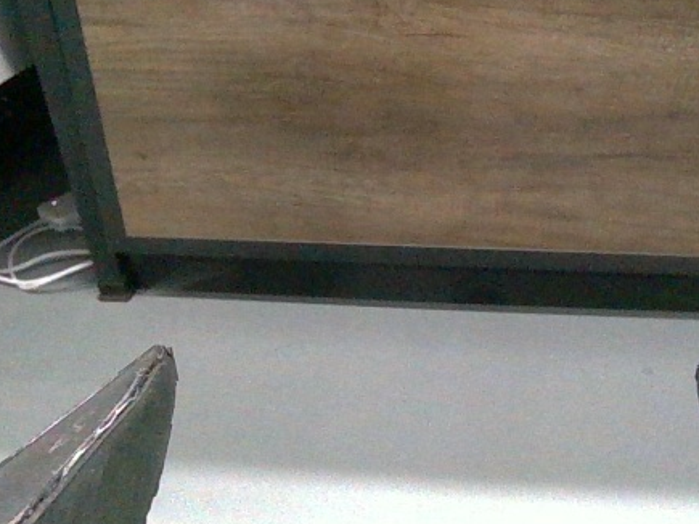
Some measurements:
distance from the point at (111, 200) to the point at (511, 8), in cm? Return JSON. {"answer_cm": 56.9}
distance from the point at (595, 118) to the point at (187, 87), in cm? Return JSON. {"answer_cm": 48.5}
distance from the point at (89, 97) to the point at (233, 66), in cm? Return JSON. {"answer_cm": 19.2}
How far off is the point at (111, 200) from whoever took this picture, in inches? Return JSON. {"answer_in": 34.4}
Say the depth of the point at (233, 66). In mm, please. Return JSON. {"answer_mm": 741}
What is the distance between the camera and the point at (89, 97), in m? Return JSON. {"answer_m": 0.787}
